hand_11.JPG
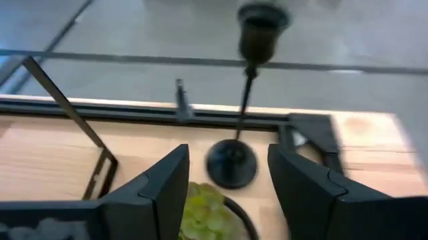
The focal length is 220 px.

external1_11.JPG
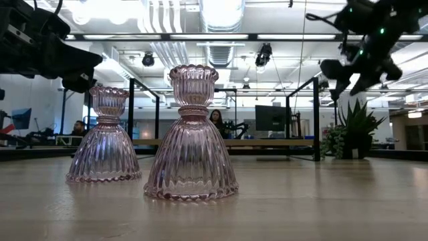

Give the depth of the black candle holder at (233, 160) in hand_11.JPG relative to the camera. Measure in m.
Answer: Roughly 0.277 m.
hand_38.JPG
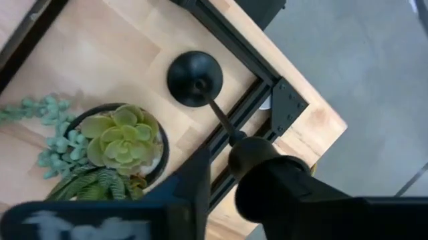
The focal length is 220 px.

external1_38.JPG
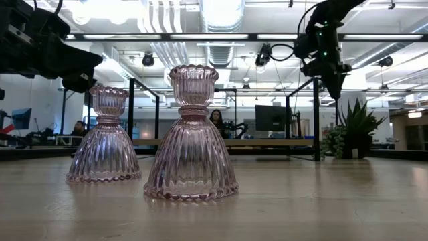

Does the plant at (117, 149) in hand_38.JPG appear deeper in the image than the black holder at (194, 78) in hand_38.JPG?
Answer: no
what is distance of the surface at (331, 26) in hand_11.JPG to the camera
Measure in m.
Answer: That's 1.975 m.
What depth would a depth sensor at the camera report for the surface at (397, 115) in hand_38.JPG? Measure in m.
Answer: Its depth is about 1.542 m.
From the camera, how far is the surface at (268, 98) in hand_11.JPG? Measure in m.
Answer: That's 1.478 m.
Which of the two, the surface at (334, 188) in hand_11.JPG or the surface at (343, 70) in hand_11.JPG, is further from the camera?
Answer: The farther one is the surface at (343, 70) in hand_11.JPG.
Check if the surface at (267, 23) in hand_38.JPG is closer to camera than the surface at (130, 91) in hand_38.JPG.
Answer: no
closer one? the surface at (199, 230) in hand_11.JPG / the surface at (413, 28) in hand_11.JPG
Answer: The surface at (199, 230) in hand_11.JPG is nearer.
